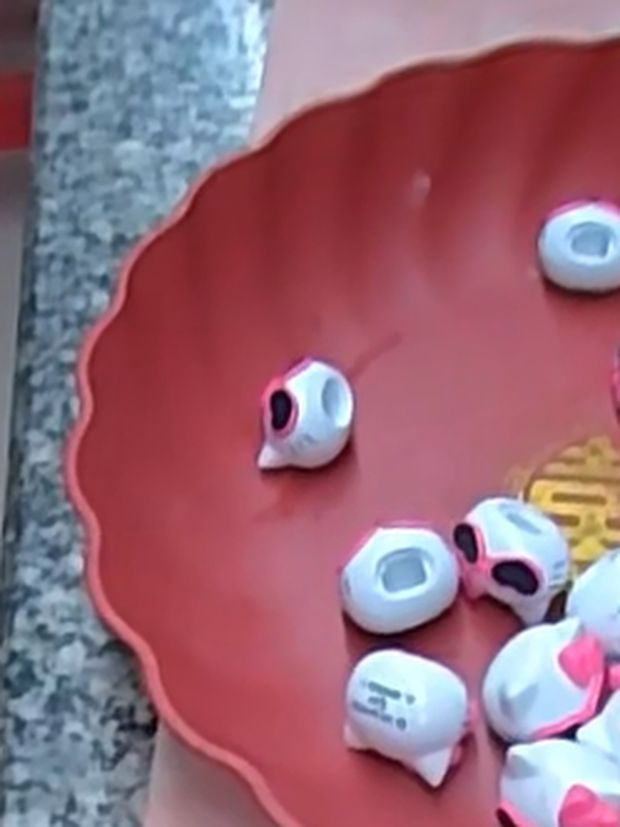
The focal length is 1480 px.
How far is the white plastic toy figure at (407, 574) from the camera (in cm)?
32.6
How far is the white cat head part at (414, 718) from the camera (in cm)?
30.4
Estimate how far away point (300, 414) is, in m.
0.348
